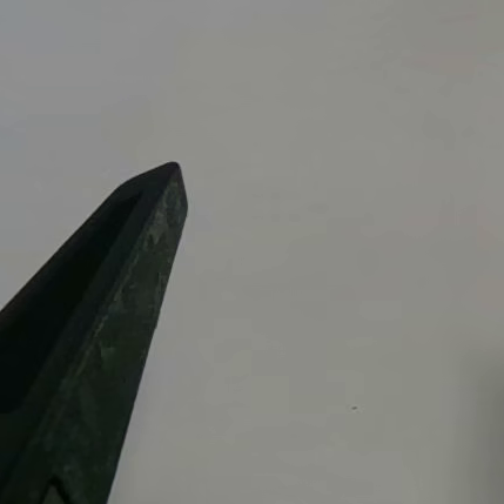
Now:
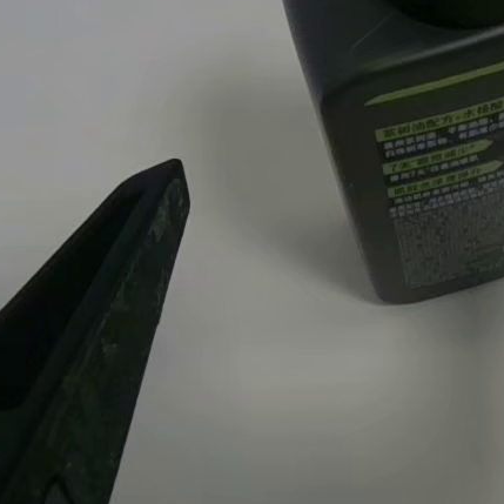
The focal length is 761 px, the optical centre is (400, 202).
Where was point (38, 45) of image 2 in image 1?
out of view
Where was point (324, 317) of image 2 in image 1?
out of view
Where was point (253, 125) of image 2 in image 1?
out of view
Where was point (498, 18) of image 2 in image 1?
out of view
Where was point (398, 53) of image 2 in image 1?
out of view
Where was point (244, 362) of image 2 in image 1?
out of view
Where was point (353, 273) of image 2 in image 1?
out of view
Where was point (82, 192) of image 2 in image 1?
out of view
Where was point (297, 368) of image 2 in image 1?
out of view
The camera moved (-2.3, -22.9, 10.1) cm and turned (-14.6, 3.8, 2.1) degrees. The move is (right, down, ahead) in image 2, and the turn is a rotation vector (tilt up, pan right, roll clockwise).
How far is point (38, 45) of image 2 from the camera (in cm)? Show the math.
In image 1: out of view, so can't triangulate
Depth ~ 27.2 cm
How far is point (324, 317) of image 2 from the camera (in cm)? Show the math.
In image 1: out of view, so can't triangulate
Depth ~ 21.1 cm
